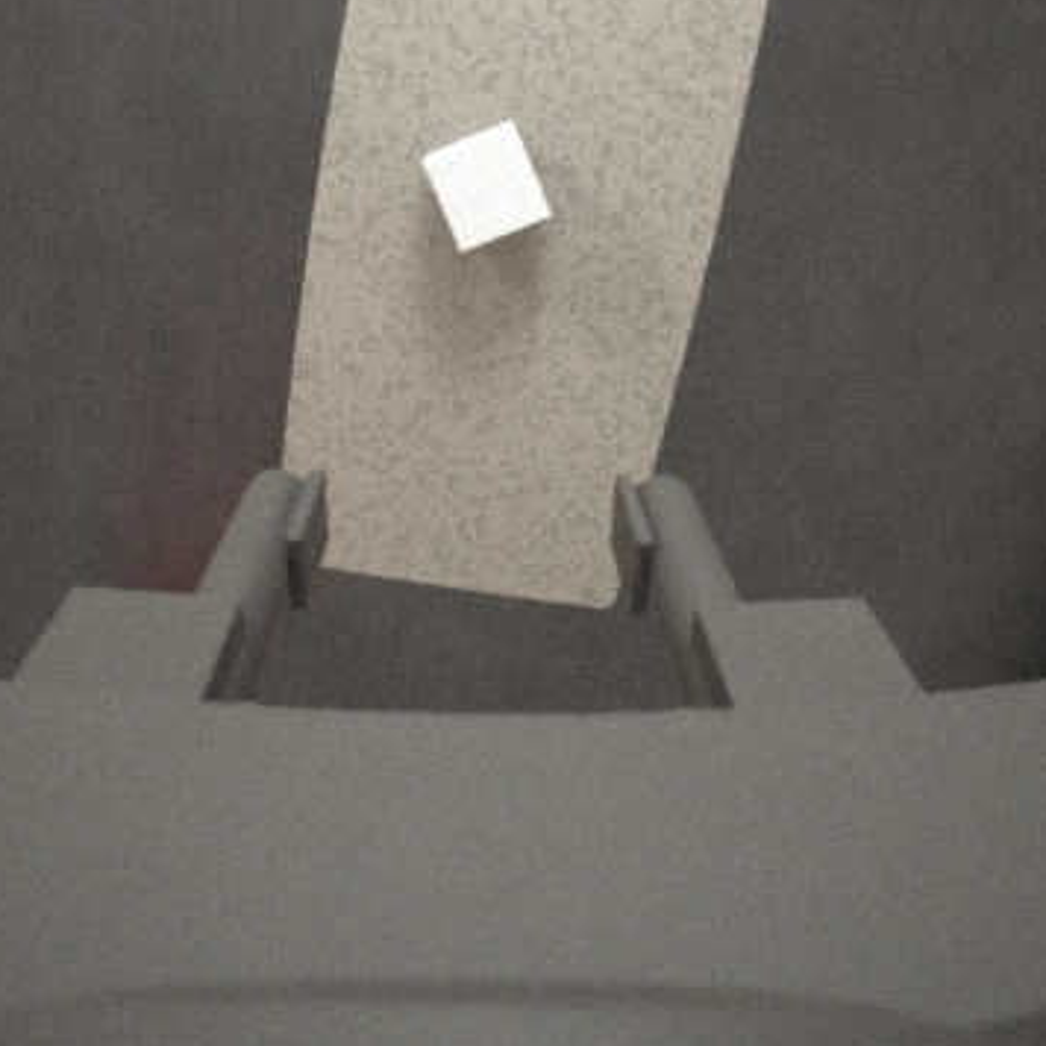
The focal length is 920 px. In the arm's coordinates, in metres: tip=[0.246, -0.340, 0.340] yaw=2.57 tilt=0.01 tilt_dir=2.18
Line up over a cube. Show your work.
Cube: pixel (486, 186)
Where the gripper would land: (469, 206)
Offset right in the picture ≈ 0.008 m
Offset up in the picture ≈ 0.010 m
Picture right, in the arm's axes = (cos(yaw), sin(yaw)) = (cos(2.57), sin(2.57)) = (-0.841, 0.541)
Picture up, in the arm's axes = (-sin(yaw), cos(yaw)) = (-0.541, -0.841)
Move = offset right · picture right + offset up · picture up = 0.008 · (-0.841, 0.541) + 0.010 · (-0.541, -0.841) = (-0.012, -0.004) m
Target = tip + move = (0.246, -0.340) + (-0.012, -0.004) = (0.234, -0.344) m
Distance to move = √((-0.012)² + (-0.004)²) = 0.013 m
Lined up before moving (within 0.02 m)? 0.013 < 0.02, so yes
